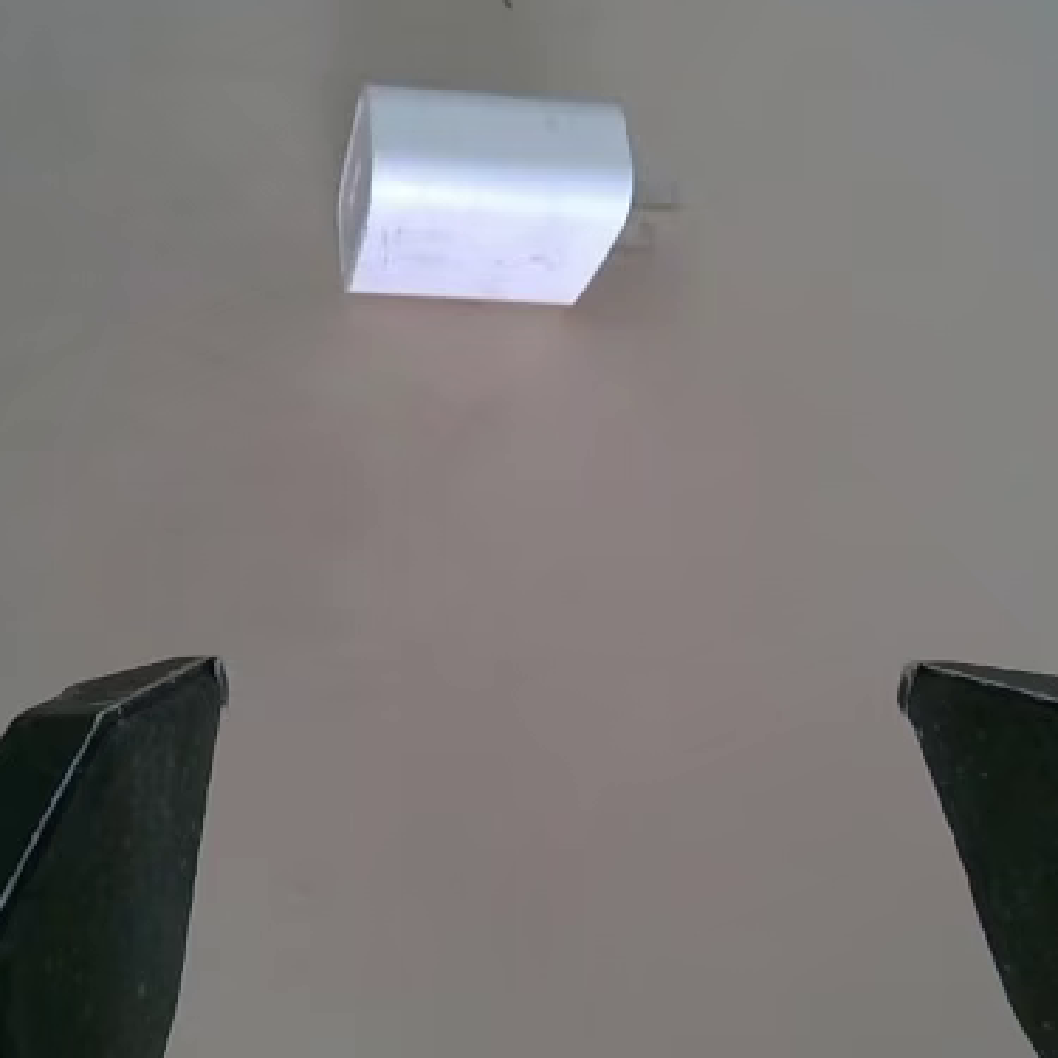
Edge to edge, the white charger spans 1.5 inches.
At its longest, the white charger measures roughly 2.2 inches.
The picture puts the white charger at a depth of 7.8 inches.
